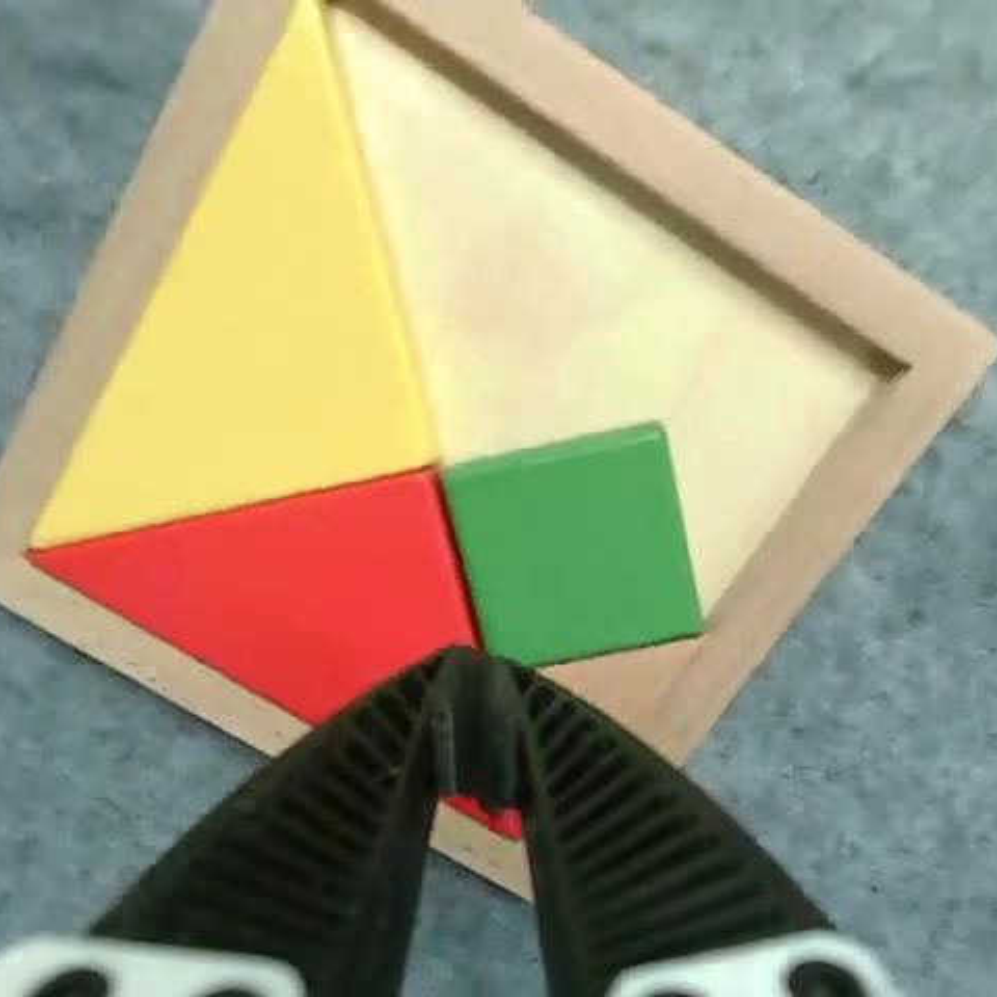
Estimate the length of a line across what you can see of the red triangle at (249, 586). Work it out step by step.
Physical size ≈ 3.3 cm
Edges: (234, 511), (274, 700)
Size in the image = sqrt((274 - 234)^2 + (700 - 511)^2) = 193 px
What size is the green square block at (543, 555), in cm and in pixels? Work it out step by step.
Physical size ≈ 3.5 cm
Edges: (465, 571), (681, 527)
Size in the image = sqrt((681 - 465)^2 + (571 - 527)^2) = 220 px
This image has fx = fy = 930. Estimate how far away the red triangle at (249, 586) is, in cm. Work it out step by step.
Depth = focal length * physical size / size in the image = 930 * 3.3 / 193 = 15.9 cm
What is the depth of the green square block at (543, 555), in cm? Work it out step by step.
Depth = focal length * physical size / size in the image = 930 * 3.5 / 220 = 14.8 cm
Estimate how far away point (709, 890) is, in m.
0.087
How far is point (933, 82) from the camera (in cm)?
13.7
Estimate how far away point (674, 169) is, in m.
0.133
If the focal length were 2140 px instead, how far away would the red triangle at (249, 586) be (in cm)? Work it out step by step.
Depth = focal length * physical size / size in the image = 2140 * 3.3 / 193 = 36.6 cm
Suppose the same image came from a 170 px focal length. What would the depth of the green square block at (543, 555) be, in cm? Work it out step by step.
Depth = focal length * physical size / size in the image = 170 * 3.5 / 220 = 2.7 cm
